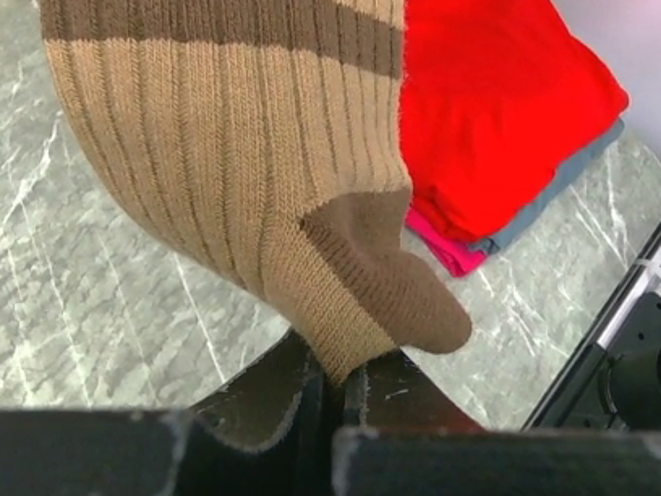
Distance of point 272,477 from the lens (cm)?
4.9 cm
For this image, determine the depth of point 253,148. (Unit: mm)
100 mm
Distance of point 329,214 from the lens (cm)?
10.6 cm
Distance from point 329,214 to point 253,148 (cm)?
1.7 cm
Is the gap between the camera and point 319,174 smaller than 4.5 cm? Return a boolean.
false
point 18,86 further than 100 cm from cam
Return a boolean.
false
